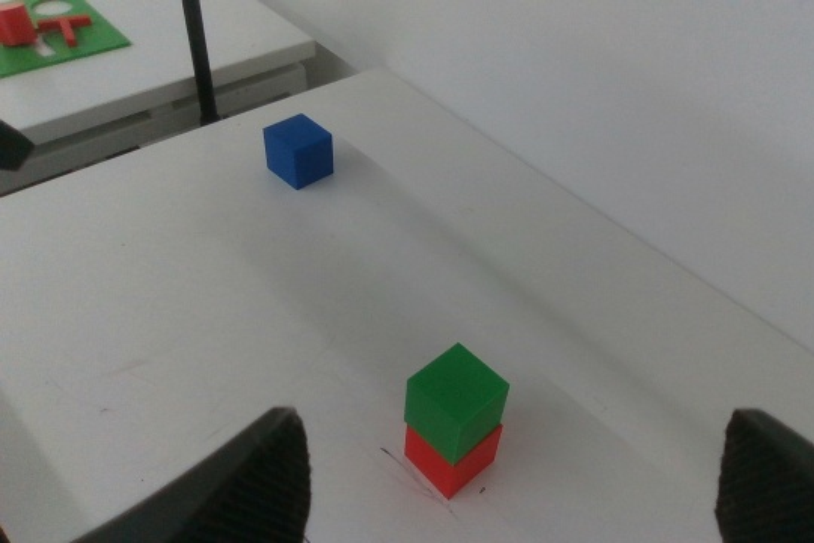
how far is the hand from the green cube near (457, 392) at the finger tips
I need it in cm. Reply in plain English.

The straight-line distance between the gripper tips and the green cube near (457, 392) is 32.8 centimeters.

